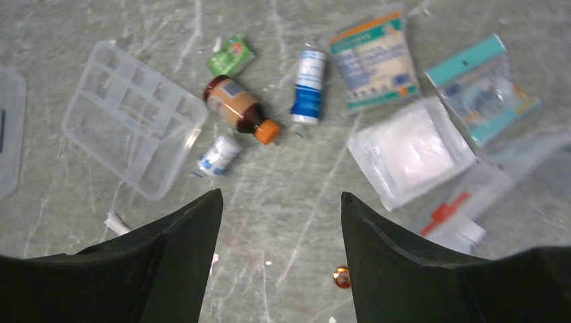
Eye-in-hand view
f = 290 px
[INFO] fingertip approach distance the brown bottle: 19.5 cm
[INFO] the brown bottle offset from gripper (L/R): left: 6.8 cm
